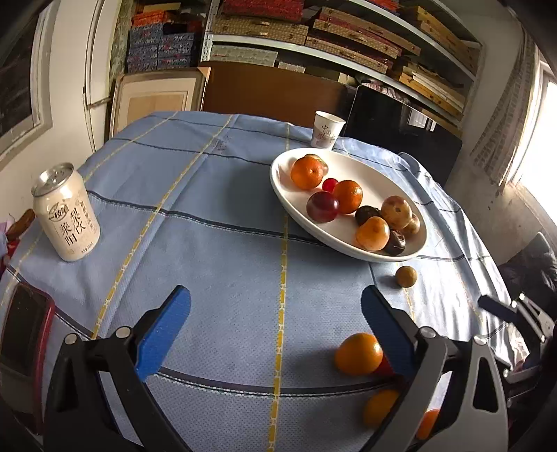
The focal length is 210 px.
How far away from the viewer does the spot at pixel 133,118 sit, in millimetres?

roughly 990mm

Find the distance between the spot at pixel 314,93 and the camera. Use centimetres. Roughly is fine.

roughly 106cm

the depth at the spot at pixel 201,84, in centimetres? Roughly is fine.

roughly 96cm

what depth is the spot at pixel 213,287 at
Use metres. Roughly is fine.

roughly 0.18m

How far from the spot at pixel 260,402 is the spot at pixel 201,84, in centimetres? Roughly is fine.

roughly 133cm

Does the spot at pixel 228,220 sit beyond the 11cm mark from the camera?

yes

